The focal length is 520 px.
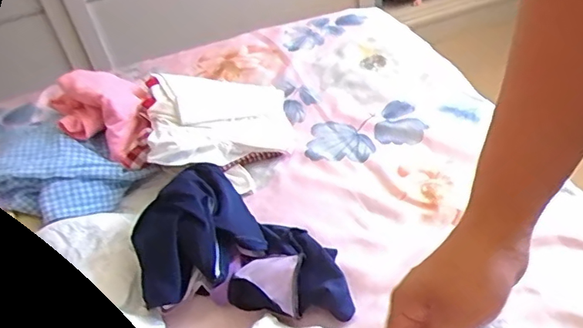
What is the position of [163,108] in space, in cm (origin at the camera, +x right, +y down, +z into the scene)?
(-17.0, -7.4, 69.7)

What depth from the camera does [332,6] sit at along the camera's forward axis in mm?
1642

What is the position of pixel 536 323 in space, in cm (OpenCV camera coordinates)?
(23.4, 15.3, 50.1)

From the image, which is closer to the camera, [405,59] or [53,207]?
[53,207]

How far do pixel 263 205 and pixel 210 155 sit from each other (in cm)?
10.0

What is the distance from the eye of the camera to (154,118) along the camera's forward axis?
2.271ft

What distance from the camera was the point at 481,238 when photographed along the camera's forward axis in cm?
35.9

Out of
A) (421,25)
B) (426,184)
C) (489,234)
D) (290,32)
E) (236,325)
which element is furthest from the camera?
(421,25)

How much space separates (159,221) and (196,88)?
24.6cm

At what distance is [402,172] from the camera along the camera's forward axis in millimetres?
679

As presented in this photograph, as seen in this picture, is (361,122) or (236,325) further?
(361,122)

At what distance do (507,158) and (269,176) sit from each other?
393 millimetres

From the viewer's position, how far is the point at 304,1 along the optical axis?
5.237 feet

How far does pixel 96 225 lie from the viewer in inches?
25.07

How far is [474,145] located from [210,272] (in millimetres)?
405

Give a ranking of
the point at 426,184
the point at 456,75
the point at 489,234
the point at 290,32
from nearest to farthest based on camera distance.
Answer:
1. the point at 489,234
2. the point at 426,184
3. the point at 456,75
4. the point at 290,32

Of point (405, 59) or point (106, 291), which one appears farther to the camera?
point (405, 59)

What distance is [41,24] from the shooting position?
1591 mm

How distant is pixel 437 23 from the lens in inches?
68.60

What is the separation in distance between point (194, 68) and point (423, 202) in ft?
1.659

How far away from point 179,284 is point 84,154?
245 millimetres

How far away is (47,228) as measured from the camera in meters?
0.627

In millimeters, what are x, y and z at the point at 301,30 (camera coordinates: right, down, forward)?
(19, -247, 965)
